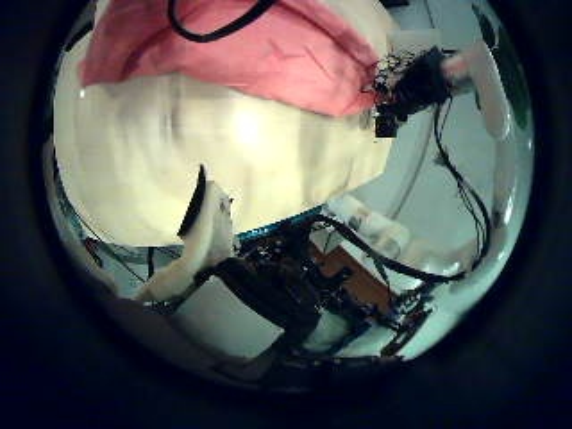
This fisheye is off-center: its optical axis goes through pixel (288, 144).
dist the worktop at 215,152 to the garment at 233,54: 14.4 centimetres
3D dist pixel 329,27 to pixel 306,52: 8.2 centimetres
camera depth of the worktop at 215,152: 19.8 centimetres
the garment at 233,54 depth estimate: 13.3 centimetres
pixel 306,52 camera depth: 20.5 centimetres
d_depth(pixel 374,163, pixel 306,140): 24.4 centimetres
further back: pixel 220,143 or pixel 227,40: pixel 220,143
